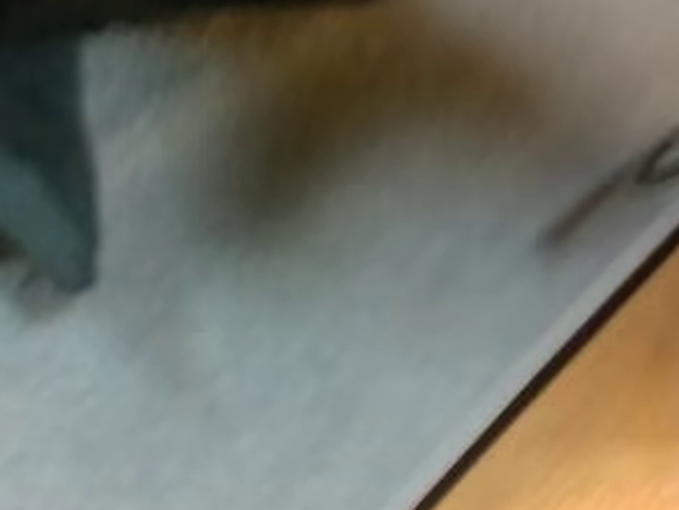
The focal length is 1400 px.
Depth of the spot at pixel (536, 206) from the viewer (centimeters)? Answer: 51.9 centimetres
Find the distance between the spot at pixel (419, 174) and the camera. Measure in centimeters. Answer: 49.7 centimetres
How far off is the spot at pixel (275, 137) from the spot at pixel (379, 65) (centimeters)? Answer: 6.0 centimetres
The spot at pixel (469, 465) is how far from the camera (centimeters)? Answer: 44.9 centimetres
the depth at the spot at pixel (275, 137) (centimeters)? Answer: 47.2 centimetres
